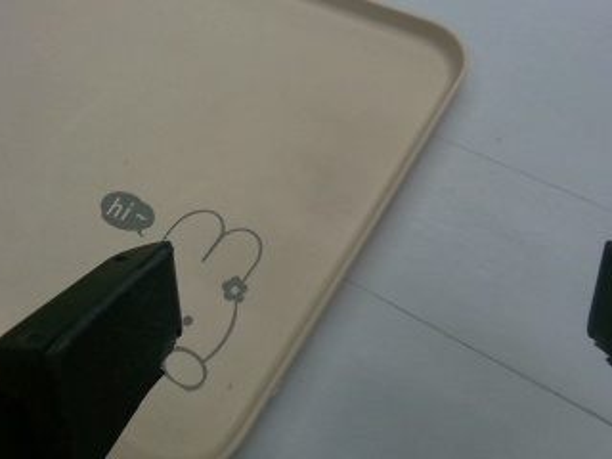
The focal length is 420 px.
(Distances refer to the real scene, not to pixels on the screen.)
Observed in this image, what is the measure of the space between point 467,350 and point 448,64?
6.27 inches

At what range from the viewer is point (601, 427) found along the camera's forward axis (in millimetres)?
153

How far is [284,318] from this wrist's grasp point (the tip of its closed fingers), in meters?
0.085

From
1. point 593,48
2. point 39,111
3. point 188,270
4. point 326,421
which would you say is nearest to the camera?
point 326,421

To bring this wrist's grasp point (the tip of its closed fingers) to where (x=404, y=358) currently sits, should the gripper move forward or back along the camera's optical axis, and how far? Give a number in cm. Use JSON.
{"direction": "forward", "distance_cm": 6.2}

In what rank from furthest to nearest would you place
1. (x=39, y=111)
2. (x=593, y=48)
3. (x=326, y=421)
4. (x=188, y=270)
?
(x=39, y=111) → (x=593, y=48) → (x=188, y=270) → (x=326, y=421)

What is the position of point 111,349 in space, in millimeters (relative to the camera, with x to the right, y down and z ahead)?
(-31, 19, 69)

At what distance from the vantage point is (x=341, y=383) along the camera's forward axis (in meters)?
0.172

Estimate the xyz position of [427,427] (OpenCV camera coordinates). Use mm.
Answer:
(48, 79, 161)

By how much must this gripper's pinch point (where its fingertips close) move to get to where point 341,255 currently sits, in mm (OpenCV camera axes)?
(-2, 6, 82)

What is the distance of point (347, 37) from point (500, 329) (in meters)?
0.189

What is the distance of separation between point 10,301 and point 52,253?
0.027 meters

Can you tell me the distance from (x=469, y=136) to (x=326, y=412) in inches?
6.06

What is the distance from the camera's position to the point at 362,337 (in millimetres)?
179

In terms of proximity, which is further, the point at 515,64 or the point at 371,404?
the point at 515,64

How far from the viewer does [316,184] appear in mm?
211

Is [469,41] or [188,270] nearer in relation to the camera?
[188,270]

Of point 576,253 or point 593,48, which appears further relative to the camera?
point 593,48

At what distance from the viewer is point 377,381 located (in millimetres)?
170

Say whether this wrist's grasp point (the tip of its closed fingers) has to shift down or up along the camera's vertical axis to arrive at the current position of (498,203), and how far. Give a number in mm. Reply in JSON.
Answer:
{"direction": "up", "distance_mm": 19}

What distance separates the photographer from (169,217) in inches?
8.41

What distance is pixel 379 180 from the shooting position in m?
0.208

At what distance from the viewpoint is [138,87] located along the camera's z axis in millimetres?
256

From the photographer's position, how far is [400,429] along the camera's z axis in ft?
0.532

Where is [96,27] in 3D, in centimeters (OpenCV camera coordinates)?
(-13.7, -13.3, 28.6)

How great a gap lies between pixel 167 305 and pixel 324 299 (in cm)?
10.3

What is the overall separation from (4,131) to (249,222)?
0.160 meters
